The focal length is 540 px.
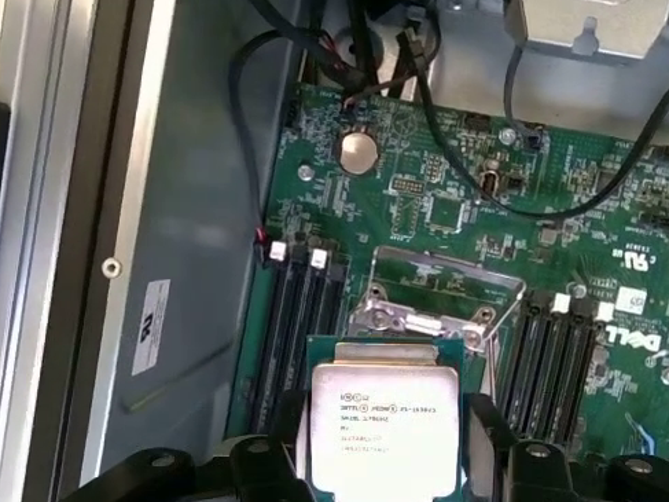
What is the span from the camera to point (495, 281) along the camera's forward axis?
26.6 centimetres

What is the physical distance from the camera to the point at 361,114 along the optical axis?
272 millimetres

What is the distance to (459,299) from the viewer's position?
269 millimetres

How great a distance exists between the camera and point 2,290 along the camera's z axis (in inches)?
12.78

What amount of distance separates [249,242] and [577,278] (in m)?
0.162

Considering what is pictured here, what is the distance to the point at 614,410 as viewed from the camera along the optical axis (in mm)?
260

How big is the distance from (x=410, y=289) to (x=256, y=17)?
0.469 feet

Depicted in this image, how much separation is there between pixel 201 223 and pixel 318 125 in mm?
101

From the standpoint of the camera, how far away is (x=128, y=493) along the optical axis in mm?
92

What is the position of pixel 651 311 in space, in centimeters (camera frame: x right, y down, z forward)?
(15.4, 2.9, 25.7)

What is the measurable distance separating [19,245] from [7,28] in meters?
0.126

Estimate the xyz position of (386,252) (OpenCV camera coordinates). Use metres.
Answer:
(0.026, 0.001, 0.273)

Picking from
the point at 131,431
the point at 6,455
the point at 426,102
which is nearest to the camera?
the point at 131,431

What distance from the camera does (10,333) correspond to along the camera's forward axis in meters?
0.325

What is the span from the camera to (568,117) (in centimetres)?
27.2

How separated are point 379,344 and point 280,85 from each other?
0.529 feet

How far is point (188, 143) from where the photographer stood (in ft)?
0.572

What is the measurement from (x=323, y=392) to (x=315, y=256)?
0.119 m

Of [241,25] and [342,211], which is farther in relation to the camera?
[342,211]

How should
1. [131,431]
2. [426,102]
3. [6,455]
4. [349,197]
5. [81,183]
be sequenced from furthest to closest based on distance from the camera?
[6,455]
[349,197]
[426,102]
[131,431]
[81,183]

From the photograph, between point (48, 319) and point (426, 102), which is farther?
point (426, 102)

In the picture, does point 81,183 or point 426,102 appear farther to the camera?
point 426,102

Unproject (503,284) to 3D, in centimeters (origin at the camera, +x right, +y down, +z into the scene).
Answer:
(8.3, 1.6, 26.5)
